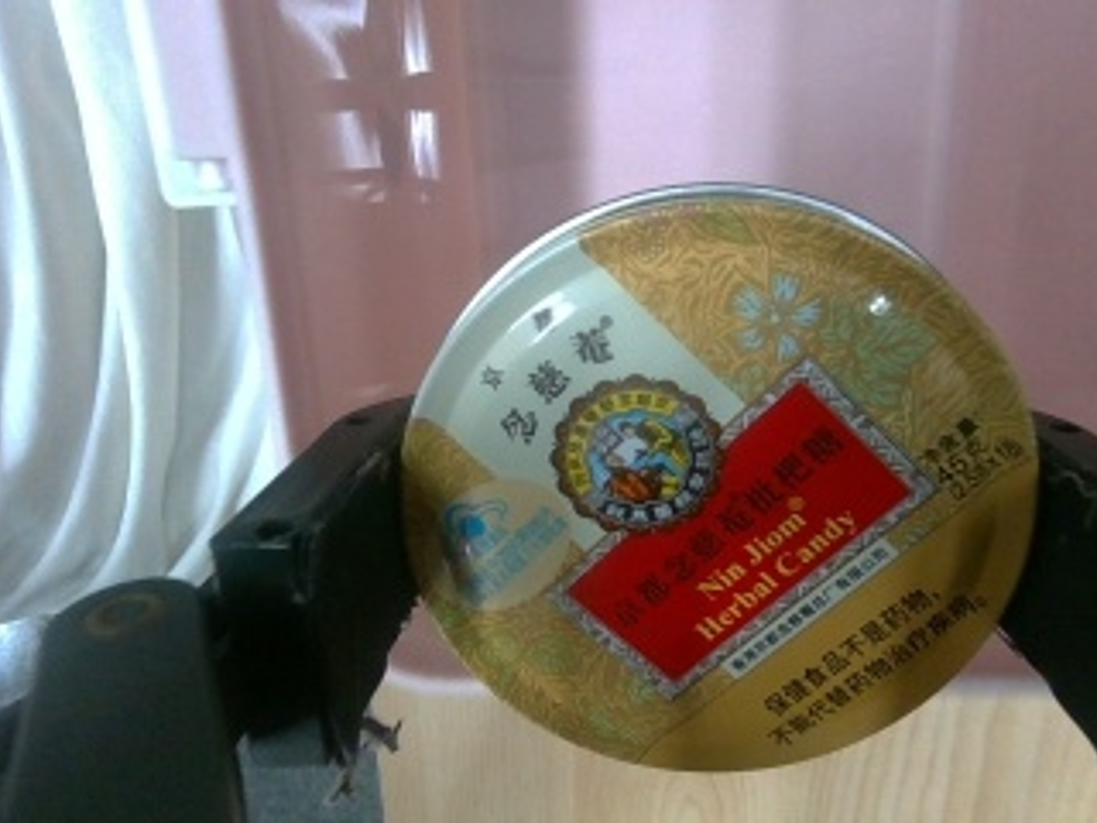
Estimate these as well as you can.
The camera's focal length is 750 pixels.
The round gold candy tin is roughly 70 mm across.
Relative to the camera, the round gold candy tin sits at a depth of 80 mm.
